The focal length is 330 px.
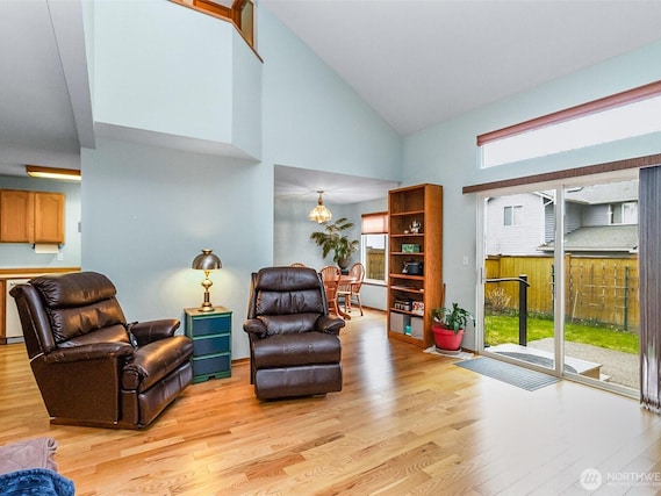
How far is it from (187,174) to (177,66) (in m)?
1.07

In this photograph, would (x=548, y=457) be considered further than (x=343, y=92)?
No

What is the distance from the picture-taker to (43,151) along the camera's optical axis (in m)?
3.50

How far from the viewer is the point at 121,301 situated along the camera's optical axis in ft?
10.8

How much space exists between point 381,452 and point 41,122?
3693 mm

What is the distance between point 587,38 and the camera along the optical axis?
303cm

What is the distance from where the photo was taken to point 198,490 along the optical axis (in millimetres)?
1760

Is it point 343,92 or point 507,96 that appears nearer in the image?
point 507,96

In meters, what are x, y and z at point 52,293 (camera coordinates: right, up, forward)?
(-2.09, -0.34, 2.41)

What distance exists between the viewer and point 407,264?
4.95m

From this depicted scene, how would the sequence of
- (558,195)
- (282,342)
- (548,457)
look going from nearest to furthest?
(548,457)
(282,342)
(558,195)

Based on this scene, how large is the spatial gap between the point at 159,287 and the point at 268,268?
1.18 metres

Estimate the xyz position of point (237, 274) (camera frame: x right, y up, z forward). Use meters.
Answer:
(-1.10, -0.31, 3.86)

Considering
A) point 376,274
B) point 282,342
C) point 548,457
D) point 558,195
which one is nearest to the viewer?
point 548,457

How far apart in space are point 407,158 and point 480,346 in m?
2.85

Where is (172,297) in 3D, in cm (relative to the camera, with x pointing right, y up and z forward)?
(-171, -54, 352)

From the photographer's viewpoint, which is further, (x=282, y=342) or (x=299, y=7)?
(x=299, y=7)

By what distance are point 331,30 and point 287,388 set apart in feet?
12.8

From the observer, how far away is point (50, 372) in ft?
7.40

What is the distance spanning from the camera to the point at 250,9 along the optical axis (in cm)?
391

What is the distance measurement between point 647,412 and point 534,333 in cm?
115

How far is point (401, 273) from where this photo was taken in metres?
5.07

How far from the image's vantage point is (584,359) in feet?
11.3
